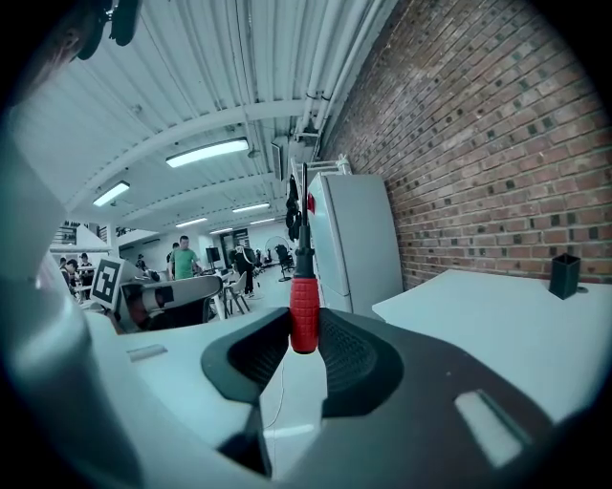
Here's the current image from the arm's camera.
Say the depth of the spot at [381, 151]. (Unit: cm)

104.1 centimeters.

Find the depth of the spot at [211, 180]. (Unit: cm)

291.0 centimeters.

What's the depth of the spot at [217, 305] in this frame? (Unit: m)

1.842 meters.

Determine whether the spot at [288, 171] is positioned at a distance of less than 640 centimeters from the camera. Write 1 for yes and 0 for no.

1

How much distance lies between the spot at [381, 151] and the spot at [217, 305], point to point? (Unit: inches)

108.0 inches.

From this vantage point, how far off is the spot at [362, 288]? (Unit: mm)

944 millimeters.

